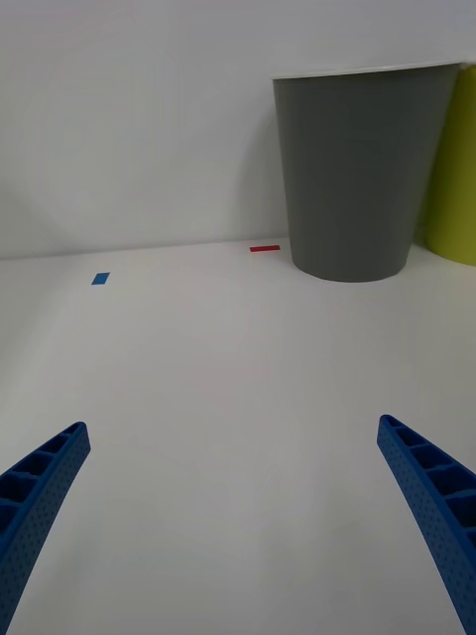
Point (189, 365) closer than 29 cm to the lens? No
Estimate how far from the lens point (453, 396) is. Around 31.6 cm.
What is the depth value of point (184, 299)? Approximately 48.6 cm.
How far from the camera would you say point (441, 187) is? Its depth is about 50.1 cm.
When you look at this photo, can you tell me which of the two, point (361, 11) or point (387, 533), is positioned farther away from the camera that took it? I think point (361, 11).
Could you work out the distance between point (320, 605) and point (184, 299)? Best guess: 35.3 cm.
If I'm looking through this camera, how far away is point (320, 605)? That's 19.7 cm.
